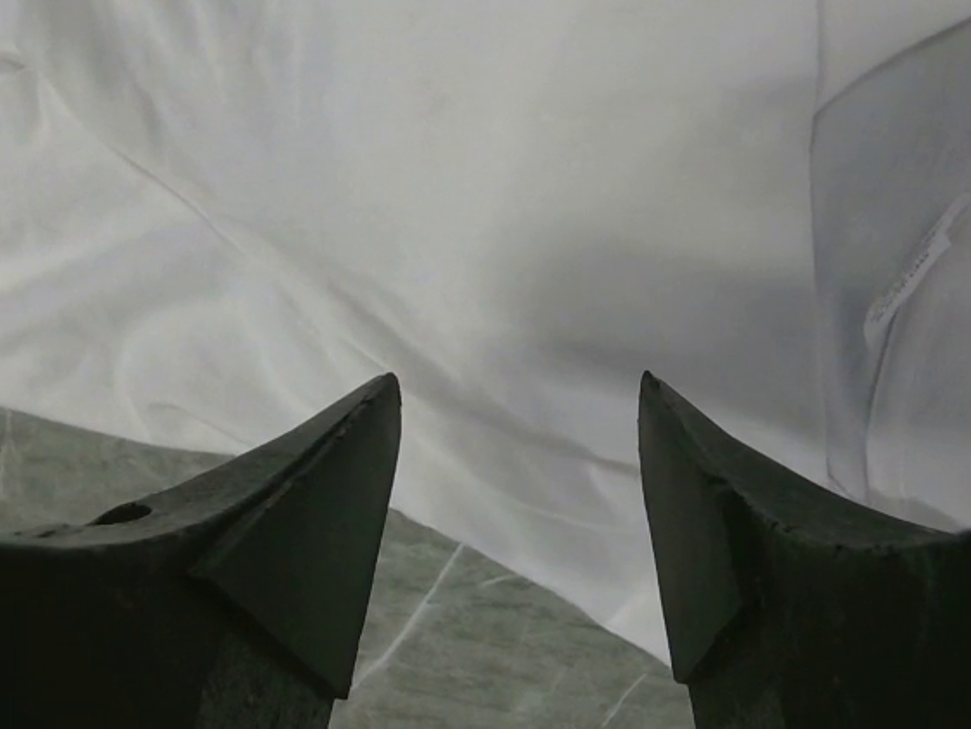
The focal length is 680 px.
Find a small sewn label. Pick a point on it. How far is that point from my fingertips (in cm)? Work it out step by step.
Where the fingertips would meet: pixel (515, 394), depth: about 14.9 cm
Small sewn label: pixel (935, 243), depth: about 16.2 cm
Ahead = object depth - fingertip depth = 16.2 - 14.9 = 1.3 cm
Right of the fingertips: about 10.1 cm
Down from the fingertips: about -3.5 cm
Distance = sqrt(ahead^2 + right^2 + down^2) = sqrt(1.3^2 + 10.1^2 + (-3.5)^2) = 10.8 cm
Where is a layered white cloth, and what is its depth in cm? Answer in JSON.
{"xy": [305, 148], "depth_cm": 17.8}
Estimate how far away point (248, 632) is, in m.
0.074
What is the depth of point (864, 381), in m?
0.178
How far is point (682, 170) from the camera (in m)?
0.166
